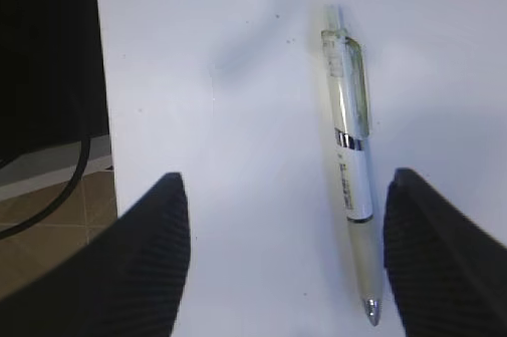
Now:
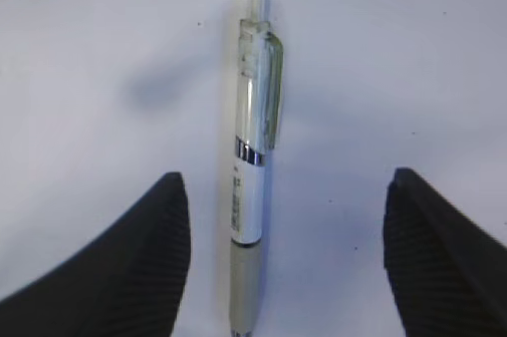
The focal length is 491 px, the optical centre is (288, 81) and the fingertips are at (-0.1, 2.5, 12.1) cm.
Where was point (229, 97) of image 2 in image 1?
[324, 96]
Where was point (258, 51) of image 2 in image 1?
[340, 54]
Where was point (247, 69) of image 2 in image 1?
[334, 70]
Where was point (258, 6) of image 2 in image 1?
[334, 17]
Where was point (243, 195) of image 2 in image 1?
[350, 177]
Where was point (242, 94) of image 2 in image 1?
[334, 92]
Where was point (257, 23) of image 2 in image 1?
[335, 31]
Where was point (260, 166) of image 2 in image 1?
[360, 151]
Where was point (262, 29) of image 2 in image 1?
[341, 35]
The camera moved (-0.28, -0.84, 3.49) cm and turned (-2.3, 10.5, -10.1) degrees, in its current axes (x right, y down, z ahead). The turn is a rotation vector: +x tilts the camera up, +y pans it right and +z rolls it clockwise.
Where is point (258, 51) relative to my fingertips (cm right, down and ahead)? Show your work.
In image 1: (340, 54)
Lens distortion: small
Corrected for the turn = (340, 54) rotated by (2.3, -10.5, 10.1) degrees = (256, 36)
Disparity in y = 36 - 51 = -15 px
Pixels from centre = 36 - 81 = -45 px
Depth = (focal length · move down - pixels from centre · move ahead) / disparity = (491 · (-0.84) - (-45) · 3.49) / (-15) = (-412.44 - (-157.05)) / (-15) = -255.39 / (-15) = 17.0 cm
Right of the camera = (x - centre x) · depth / focal length = (258 - 288) · 17.0 / 491 = -1.0 cm
Down from the camera = (y - centre y) · depth / focal length = (51 - 81) · 17.0 / 491 = -1.0 cm
From the fingertips = (right, down, depth) - fingertips = (-1.0, -1.0, 17.0) - (-0.1, 2.5, 12.1) = (-0.9, -3.5, 4.9) cm
Is that point where the fingertips would close? no
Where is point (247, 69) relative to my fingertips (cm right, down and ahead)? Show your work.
In image 1: (334, 70)
Lens distortion: small
Corrected for the turn = (334, 70) rotated by (2.3, -10.5, 10.1) degrees = (247, 51)
Disparity in y = 51 - 69 = -18 px
Pixels from centre = 51 - 81 = -30 px
Depth = (focal length · move down - pixels from centre · move ahead) / disparity = (491 · (-0.84) - (-30) · 3.49) / (-18) = (-412.44 - (-104.7)) / (-18) = -307.74 / (-18) = 17.1 cm
Right of the camera = (x - centre x) · depth / focal length = (247 - 288) · 17.1 / 491 = -1.4 cm
Down from the camera = (y - centre y) · depth / focal length = (69 - 81) · 17.1 / 491 = -0.4 cm
From the fingertips = (right, down, depth) - fingertips = (-1.4, -0.4, 17.1) - (-0.1, 2.5, 12.1) = (-1.3, -2.9, 5.0) cm
Is that point where the fingertips would close? no
